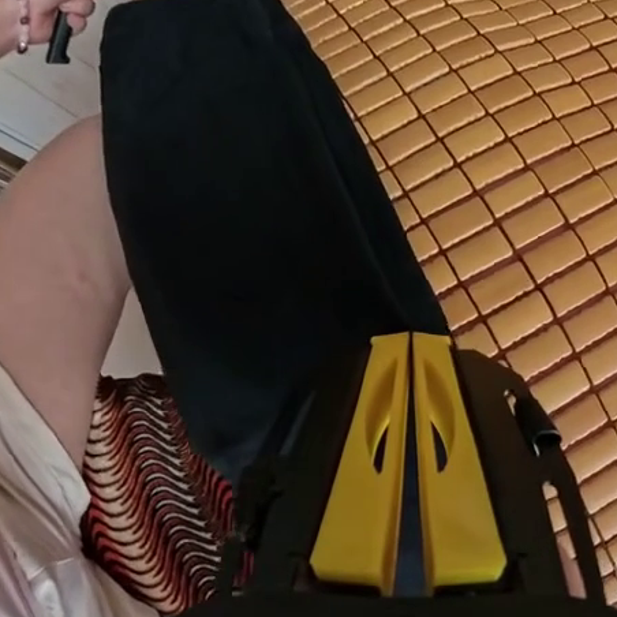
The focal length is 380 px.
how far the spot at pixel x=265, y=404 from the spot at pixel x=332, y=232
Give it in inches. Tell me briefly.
Somewhere around 5 in.
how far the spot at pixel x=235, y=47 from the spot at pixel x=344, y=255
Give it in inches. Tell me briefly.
Somewhere around 10 in.
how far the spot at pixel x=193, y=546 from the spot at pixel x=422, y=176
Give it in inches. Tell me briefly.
Somewhere around 16 in.
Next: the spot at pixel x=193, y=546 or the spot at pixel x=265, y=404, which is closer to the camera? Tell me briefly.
Should be the spot at pixel x=265, y=404.
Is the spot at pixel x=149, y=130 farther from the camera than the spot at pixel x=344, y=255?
yes
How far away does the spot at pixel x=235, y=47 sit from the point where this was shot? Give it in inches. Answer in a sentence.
The spot at pixel x=235, y=47 sits about 13 in away.
